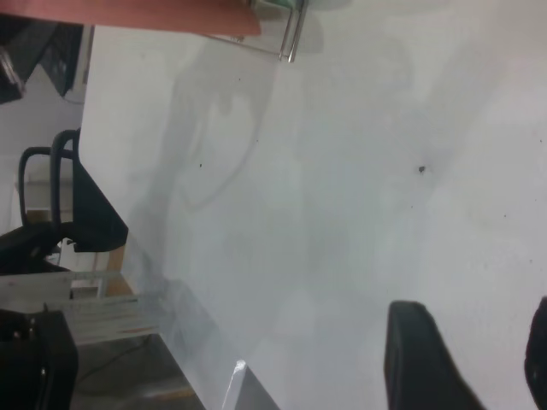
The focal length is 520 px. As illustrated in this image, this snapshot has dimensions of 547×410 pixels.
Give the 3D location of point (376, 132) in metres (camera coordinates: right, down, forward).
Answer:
(0.073, -0.052, 0.354)

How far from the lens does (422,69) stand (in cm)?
32.4

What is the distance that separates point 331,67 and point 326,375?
0.232m

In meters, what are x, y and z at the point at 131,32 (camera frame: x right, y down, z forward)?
(-0.188, -0.243, 0.718)

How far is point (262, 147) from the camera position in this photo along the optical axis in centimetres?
46.4

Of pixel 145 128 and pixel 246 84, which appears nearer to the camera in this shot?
pixel 246 84

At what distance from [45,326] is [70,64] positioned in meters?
0.858

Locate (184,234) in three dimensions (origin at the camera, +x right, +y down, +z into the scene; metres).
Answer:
(-0.096, 0.029, 0.590)

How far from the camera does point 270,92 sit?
455 millimetres

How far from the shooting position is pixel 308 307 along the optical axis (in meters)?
0.412

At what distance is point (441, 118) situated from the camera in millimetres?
312

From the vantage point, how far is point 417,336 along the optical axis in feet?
0.343

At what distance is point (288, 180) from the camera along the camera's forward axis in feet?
1.419

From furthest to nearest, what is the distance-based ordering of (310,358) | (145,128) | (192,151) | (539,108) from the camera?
(145,128)
(192,151)
(310,358)
(539,108)

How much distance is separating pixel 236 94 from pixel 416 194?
0.237m

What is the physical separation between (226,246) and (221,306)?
0.199 feet

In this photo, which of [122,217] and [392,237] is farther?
[122,217]

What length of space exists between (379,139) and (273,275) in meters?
0.160

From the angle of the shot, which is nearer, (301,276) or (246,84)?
(301,276)

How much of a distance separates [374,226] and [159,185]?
36.0 centimetres

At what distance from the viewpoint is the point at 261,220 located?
0.465m

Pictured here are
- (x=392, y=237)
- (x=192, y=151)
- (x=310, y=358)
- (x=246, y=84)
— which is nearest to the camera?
(x=392, y=237)

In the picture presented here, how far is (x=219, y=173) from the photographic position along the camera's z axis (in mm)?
526
